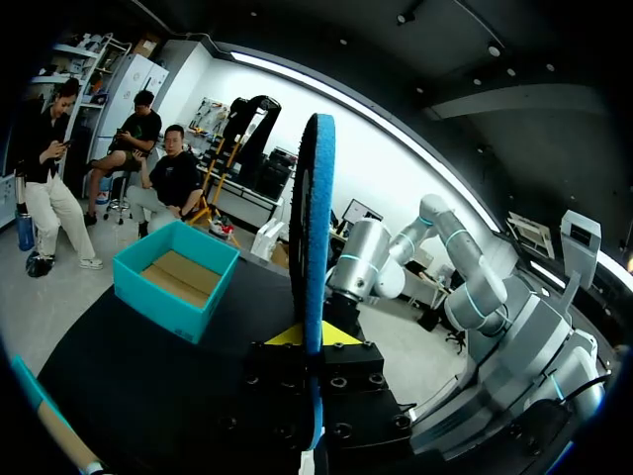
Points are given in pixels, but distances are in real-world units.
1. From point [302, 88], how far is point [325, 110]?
around 0.53 m
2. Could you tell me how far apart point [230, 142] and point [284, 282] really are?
around 1.93 m
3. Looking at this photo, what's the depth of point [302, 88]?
around 2.60 m
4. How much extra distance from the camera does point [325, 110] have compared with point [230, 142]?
around 0.65 m
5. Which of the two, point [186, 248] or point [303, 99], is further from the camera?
point [303, 99]
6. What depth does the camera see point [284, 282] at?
around 1.00 m
